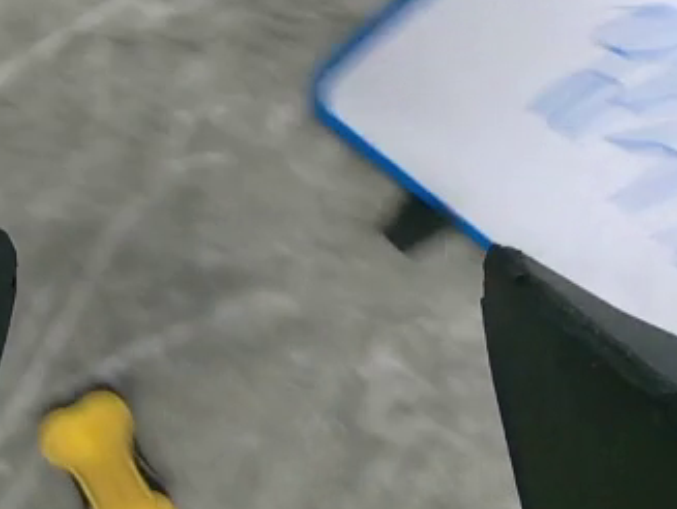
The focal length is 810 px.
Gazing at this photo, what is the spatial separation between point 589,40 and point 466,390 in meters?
0.20

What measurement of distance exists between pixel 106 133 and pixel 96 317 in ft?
0.26

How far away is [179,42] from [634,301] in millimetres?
258

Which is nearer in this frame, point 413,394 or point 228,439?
point 228,439

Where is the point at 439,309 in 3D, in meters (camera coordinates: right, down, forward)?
(0.051, 0.027, 0.421)

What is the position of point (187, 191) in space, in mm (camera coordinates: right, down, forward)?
(-66, -27, 347)

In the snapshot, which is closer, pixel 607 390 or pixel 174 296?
pixel 607 390

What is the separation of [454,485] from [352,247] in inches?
5.90

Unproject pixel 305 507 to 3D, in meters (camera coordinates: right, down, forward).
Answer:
(-0.017, 0.123, 0.412)

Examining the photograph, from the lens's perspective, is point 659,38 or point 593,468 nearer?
point 593,468

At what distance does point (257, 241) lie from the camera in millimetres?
367

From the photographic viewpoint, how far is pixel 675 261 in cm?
40.2

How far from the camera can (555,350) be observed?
115 millimetres

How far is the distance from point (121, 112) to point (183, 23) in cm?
4.6

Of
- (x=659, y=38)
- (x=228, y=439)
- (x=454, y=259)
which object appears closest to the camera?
(x=659, y=38)

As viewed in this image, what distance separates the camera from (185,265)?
13.97 inches

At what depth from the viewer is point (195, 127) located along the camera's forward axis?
0.34 m

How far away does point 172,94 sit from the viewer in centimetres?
33.4

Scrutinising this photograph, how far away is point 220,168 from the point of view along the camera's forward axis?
351mm

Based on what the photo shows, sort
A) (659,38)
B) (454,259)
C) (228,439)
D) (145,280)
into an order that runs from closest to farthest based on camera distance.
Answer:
(659,38) → (145,280) → (228,439) → (454,259)

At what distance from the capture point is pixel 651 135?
348mm

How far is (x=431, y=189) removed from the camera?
0.37 metres

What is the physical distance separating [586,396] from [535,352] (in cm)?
1.8
